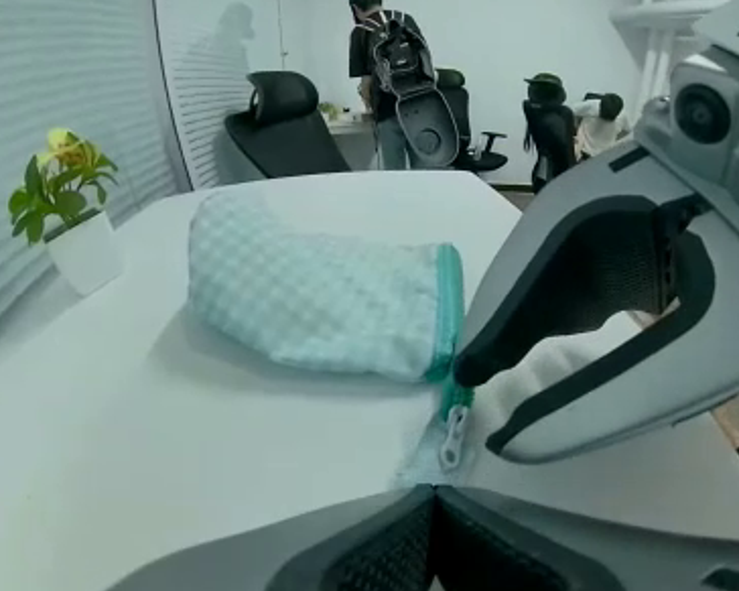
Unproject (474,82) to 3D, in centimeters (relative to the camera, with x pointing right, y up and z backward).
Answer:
(85.5, 196.1, -241.3)

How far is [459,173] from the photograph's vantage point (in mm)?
509

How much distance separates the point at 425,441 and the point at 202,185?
0.835m

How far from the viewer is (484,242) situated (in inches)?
11.37

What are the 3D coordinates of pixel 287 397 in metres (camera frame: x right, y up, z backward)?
(-0.045, -0.053, -0.156)

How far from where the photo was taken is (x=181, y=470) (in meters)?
0.124

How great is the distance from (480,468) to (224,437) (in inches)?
4.88

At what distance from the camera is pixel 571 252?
9.5 centimetres

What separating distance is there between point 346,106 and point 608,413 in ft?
9.634

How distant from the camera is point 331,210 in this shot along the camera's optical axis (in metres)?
0.389

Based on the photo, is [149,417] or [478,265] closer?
[149,417]

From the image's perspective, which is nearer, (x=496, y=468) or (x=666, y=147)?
(x=666, y=147)

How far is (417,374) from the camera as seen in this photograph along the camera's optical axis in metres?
0.153

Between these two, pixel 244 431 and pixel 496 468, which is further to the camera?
pixel 244 431

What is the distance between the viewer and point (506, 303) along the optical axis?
0.103 meters

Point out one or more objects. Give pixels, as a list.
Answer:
- pouch [317,293]

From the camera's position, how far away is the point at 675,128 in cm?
6.0

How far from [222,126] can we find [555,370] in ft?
3.376
